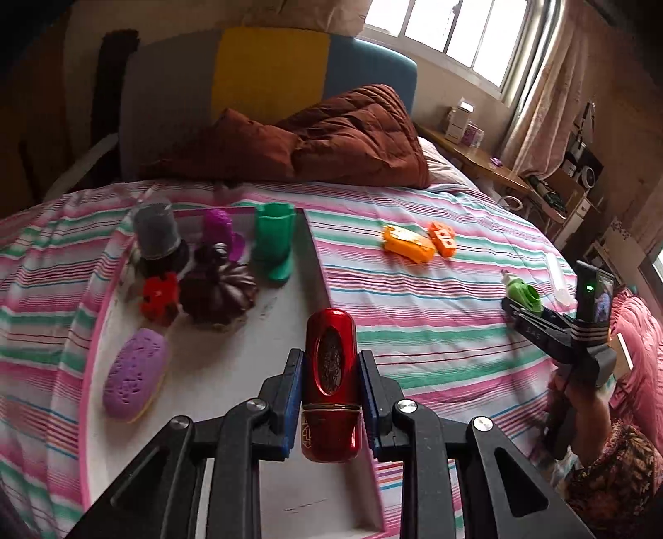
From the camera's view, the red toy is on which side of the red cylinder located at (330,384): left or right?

left

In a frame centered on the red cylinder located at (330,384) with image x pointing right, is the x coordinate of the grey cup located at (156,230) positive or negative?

negative

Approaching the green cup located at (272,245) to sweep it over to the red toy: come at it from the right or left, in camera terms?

right

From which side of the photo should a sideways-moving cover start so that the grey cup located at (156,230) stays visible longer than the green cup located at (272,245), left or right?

right

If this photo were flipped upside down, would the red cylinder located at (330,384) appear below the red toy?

no

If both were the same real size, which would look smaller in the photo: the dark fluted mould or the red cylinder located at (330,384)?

the dark fluted mould

